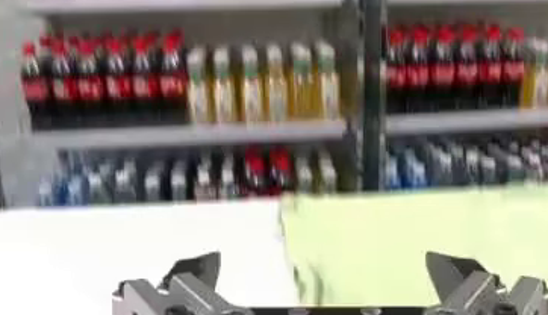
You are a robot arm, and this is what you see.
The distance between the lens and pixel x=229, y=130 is 1.36 m.
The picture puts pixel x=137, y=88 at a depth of 1.34 m.
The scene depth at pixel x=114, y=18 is 1.58 m.
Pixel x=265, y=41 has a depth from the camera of 1.63 m.
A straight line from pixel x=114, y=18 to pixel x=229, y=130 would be 0.57 m long.
